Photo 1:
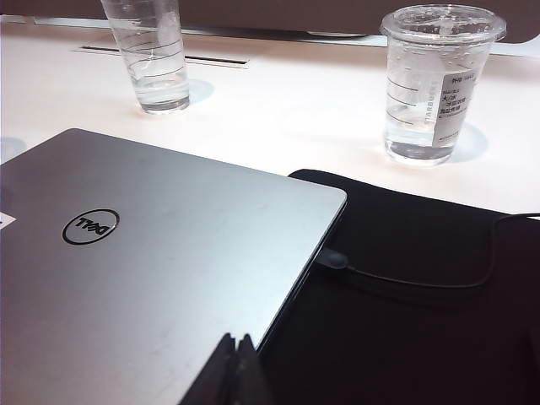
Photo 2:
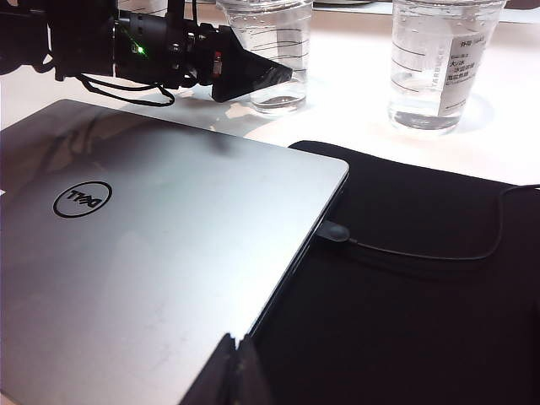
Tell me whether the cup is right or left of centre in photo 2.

Right

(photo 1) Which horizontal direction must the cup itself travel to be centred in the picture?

Right

